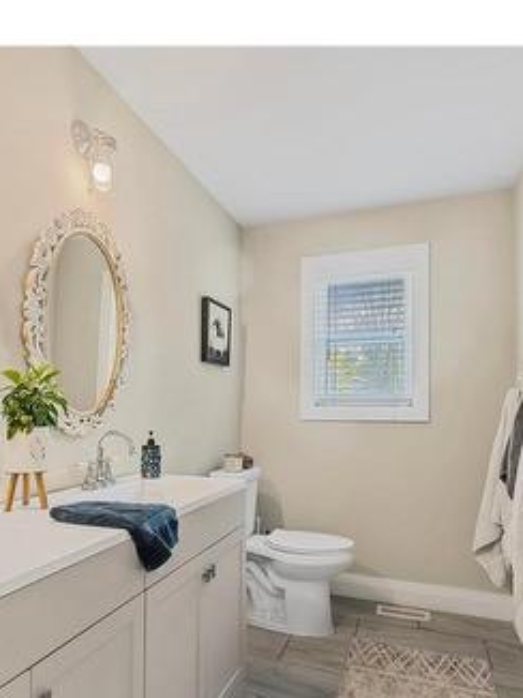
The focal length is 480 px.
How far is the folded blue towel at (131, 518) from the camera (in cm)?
117.8
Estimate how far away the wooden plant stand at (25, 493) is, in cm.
135.1
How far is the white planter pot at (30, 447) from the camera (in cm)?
132.5
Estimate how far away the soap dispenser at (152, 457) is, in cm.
198.5
